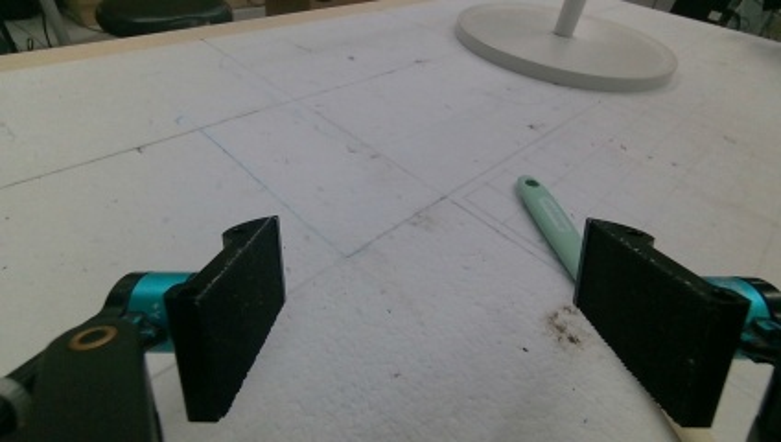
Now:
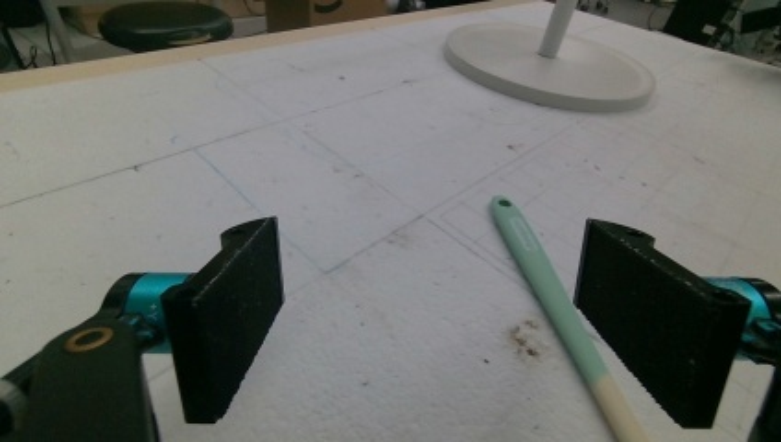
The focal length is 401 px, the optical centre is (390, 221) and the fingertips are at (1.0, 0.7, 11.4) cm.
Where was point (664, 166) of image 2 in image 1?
[693, 146]
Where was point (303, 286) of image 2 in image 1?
[322, 271]
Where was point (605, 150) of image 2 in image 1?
[630, 129]
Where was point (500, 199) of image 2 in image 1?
[526, 179]
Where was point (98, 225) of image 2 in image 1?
[100, 208]
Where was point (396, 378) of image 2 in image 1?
[430, 368]
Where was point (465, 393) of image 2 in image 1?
[505, 384]
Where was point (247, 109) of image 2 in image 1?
[254, 89]
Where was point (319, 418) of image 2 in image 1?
[349, 413]
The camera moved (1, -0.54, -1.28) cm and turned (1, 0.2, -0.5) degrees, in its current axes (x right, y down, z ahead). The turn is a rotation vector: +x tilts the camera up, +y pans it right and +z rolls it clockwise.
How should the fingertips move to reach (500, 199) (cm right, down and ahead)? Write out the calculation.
Match in image 1: (526, 179)
Lens distortion: small
With the camera's turn undone = (526, 179) rotated by (-1, -0.2, 0.5) degrees = (525, 187)
Shift in x = 525 − 500 = 25 px
Pixels from centre = 525 − 390 = 135 px
Depth = (focal length × move right − pixels from centre × move ahead) ÷ shift = (401 × 1 − 135 × (-1.28)) ÷ 25 = (401 − (-172.8)) ÷ 25 = 573.8 ÷ 25 = 23.0 cm
Right of the camera = (x − centre x) × depth ÷ focal length = (500 − 390) × 23.0 ÷ 401 = 6.3 cm
Down from the camera = (y − centre y) × depth ÷ focal length = (199 − 221) × 23.0 ÷ 401 = -1.3 cm
Offset = (right, down, depth) − fingertips = (6.3, -1.3, 23.0) − (1.0, 0.7, 11.4) = (5.3, -2.0, 11.6) cm
Would closing now pinch that exact spot? no
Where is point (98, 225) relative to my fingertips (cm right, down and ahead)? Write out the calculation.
Match in image 1: (100, 208)
Lens distortion: small
With the camera's turn undone = (100, 208) rotated by (-1, -0.2, 0.5) degrees = (98, 212)
Shift in y = 212 − 225 = -13 px
Pixels from centre = 212 − 221 = -9 px
Depth = (focal length × move down − pixels from centre × move ahead) ÷ shift = (401 × (-0.54) − (-9) × (-1.28)) ÷ (-13) = (-216.54 − 11.52) ÷ (-13) = -228.06 ÷ (-13) = 17.5 cm
Right of the camera ≈ -12.9 cm
Down from the camera ≈ 0.2 cm
Offset = (right, down, depth) − fingertips = (-12.9, 0.2, 17.5) − (1.0, 0.7, 11.4) = (-13.9, -0.5, 6.1) cm
Would closing now pinch that exact spot? no
